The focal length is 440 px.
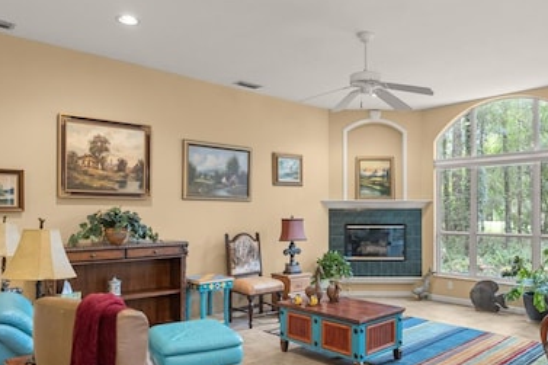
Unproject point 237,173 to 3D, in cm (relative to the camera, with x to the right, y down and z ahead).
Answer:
(-48, -10, 618)

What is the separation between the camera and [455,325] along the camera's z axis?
517 cm

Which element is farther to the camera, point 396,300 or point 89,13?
point 396,300

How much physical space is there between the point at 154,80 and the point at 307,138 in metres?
2.54

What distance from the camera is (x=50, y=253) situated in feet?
8.04

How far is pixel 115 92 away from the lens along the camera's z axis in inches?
206

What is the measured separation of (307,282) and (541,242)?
3.33m

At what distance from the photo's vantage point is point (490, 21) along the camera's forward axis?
384cm

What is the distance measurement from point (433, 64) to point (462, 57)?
0.35m

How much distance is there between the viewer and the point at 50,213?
4727 millimetres

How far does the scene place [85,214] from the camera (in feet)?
16.2

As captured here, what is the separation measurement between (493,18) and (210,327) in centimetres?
355

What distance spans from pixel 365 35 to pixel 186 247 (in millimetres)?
2954

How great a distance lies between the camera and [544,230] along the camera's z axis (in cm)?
578

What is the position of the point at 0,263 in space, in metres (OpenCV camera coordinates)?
(-2.54, 0.78, 4.36)

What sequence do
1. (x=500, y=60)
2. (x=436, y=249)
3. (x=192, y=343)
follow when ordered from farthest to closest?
(x=436, y=249)
(x=500, y=60)
(x=192, y=343)

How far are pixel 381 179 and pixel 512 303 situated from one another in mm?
2764

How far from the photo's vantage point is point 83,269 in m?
4.76

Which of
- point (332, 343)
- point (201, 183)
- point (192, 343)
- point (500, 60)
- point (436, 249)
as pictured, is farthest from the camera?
point (436, 249)

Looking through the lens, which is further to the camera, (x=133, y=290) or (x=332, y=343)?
(x=133, y=290)

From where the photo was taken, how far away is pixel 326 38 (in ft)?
14.4

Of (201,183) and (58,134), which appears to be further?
(201,183)

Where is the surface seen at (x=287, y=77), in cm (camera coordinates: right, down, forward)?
(19, -130, 570)
